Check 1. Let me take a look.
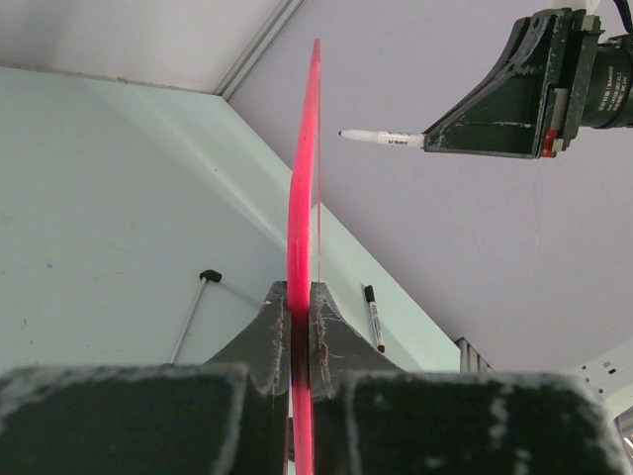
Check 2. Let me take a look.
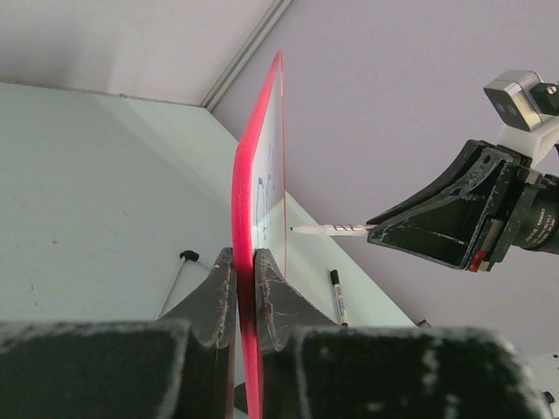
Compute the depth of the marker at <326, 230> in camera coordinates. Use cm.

33.8

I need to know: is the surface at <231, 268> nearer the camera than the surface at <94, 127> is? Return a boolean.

true

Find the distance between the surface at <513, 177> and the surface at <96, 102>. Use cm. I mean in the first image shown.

69.2

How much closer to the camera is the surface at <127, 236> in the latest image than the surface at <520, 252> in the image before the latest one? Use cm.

38.4

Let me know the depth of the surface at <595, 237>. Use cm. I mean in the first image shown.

76.3

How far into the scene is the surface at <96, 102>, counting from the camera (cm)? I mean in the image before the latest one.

54.4

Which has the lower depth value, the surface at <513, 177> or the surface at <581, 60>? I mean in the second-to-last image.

surface at <581, 60>

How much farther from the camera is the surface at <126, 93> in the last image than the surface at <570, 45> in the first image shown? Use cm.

40.1

